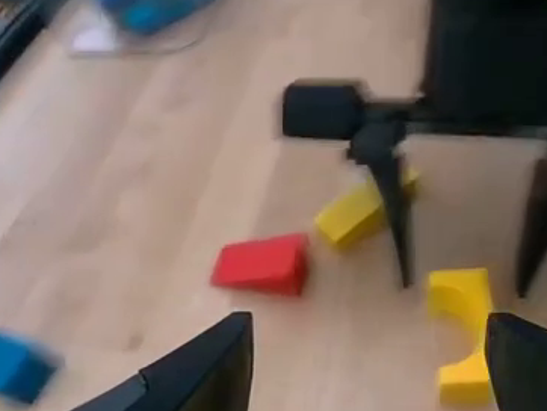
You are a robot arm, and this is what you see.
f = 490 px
If the red block @ x=263, y=266 is dragged toward the blue block @ x=11, y=366, which side of the red block @ x=263, y=266 leads, right or left?
left
Suppose this photo were printed on window glass so it reads correctly from indoors. Seen from outdoors, is the red block @ x=263, y=266 to the left or right of the yellow block @ x=458, y=292?
right
From the camera's view, which side of the gripper is the blue block @ x=11, y=366 not on, left or right?
right
Turning the photo upside down by flipping it top to bottom, on which side would the yellow block @ x=458, y=292 appear, left or right?
right
